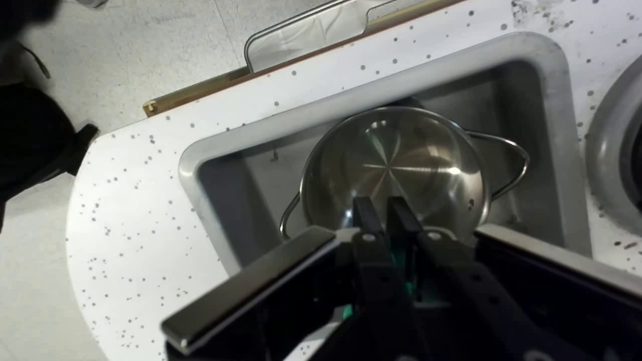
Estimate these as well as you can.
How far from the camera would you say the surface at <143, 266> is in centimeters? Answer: From the viewpoint of this photo, the surface at <143, 266> is 31.0 centimetres away.
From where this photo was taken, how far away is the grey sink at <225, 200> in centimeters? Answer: The grey sink at <225, 200> lies at roughly 29.0 centimetres from the camera.
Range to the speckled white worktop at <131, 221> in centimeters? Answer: Along the camera's viewing axis, the speckled white worktop at <131, 221> is 29.3 centimetres out.
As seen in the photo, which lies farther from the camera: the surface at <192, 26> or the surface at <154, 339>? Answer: Of the surface at <192, 26> and the surface at <154, 339>, the camera is farther from the surface at <192, 26>.
